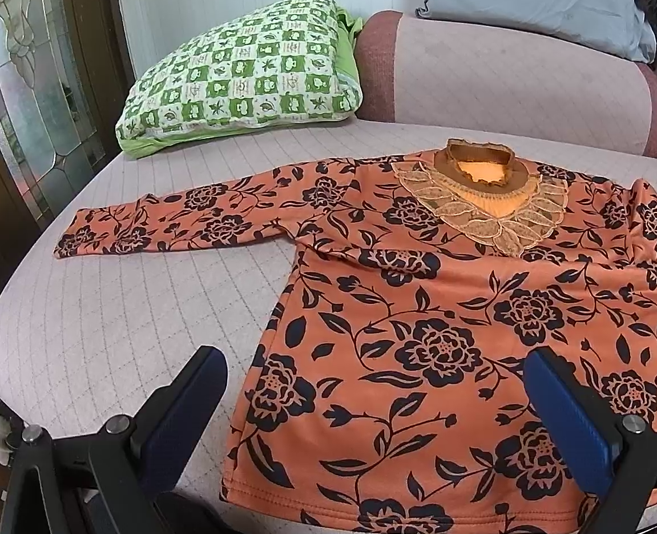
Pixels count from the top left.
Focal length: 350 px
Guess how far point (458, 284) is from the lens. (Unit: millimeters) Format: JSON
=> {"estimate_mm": 341}
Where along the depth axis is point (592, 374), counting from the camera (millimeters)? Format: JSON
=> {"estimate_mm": 245}
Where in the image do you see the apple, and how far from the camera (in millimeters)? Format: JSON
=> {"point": null, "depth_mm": null}
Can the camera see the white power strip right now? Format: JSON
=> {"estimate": false}
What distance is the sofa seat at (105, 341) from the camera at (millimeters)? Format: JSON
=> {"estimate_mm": 332}
